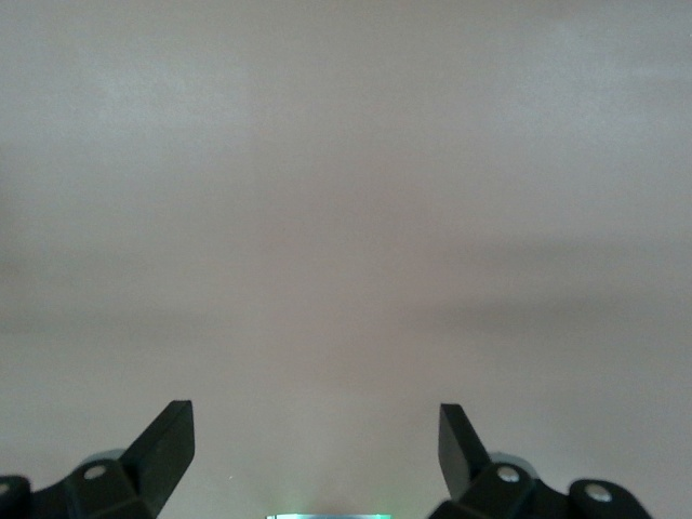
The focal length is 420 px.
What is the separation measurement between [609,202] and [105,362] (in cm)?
70.9

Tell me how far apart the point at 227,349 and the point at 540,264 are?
17.13 inches

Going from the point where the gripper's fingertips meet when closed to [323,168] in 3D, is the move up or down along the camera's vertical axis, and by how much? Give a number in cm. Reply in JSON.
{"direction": "up", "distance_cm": 17.4}

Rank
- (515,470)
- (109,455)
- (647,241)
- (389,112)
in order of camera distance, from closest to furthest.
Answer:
(515,470)
(389,112)
(647,241)
(109,455)

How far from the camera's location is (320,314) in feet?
1.851

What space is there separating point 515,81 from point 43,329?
0.695 m

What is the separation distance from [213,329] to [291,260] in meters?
0.147

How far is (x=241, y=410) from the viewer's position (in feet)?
1.977

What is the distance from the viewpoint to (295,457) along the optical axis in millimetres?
622

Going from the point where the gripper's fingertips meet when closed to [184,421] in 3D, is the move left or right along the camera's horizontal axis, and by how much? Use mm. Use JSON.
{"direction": "left", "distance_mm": 46}

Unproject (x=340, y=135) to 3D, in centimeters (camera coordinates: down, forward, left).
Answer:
(-15.2, 50.7, 1.1)

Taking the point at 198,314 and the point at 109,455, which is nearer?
the point at 198,314

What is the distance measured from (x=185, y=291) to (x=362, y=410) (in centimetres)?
29.8

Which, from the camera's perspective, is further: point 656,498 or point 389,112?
point 656,498

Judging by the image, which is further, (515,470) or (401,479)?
(401,479)

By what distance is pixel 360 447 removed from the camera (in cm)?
61.5

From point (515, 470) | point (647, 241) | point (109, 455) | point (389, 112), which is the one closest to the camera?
point (515, 470)

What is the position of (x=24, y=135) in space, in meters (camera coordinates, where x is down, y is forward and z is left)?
(-0.155, 0.511, 0.400)

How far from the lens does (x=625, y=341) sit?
56.9 centimetres

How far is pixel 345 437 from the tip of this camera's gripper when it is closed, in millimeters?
490

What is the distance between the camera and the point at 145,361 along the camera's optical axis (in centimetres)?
58.5

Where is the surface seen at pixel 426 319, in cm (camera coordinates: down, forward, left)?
(7.9, 56.4, -10.5)

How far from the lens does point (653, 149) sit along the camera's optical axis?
0.506m

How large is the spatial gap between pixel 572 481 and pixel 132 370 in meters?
0.666

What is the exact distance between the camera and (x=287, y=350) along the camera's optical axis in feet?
1.897

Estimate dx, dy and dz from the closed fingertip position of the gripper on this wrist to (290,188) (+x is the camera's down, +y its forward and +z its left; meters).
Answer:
(-0.150, 0.359, 0.062)

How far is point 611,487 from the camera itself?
0.096 metres
